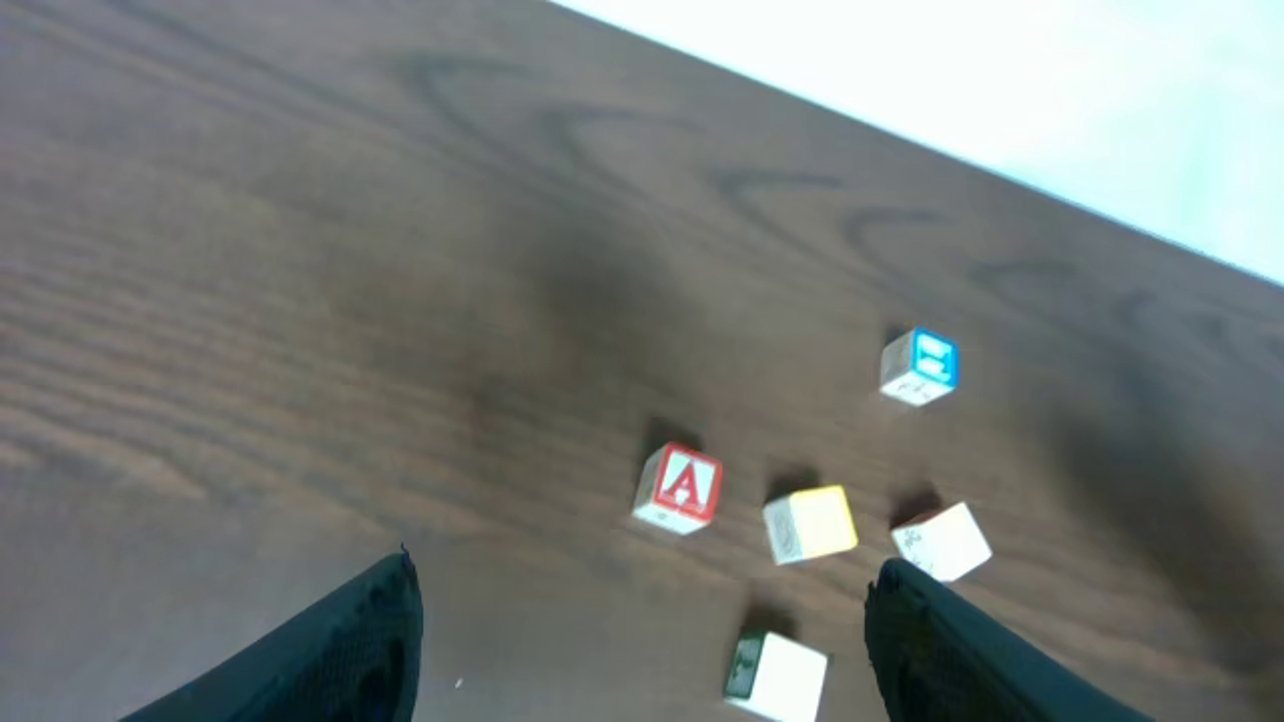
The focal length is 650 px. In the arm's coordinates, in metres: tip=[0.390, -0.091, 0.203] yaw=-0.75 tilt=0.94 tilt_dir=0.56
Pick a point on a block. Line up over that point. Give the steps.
Block: at (809, 514)
Going straight down, the gripper lands at: (479, 640)
Gap right in the image ≈ 0.142 m
Gap up in the image ≈ 0.056 m
Image right, in the arm's axes = (cos(yaw), sin(yaw)) = (cos(-0.75), sin(-0.75)) = (0.732, -0.682)
Image up, in the arm's axes = (-sin(yaw), cos(yaw)) = (0.682, 0.732)
Move = gap right × image right + gap up × image up = 0.142 × (0.732, -0.682) + 0.056 × (0.682, 0.732) = (0.142, -0.056) m
New position = tip + move = (0.390, -0.091) + (0.142, -0.056) = (0.532, -0.147) m
Distance to move = √(0.142² + (-0.056)²) = 0.153 m
Lined up before the move (within 0.02 m)? 0.153 ≥ 0.02, so no
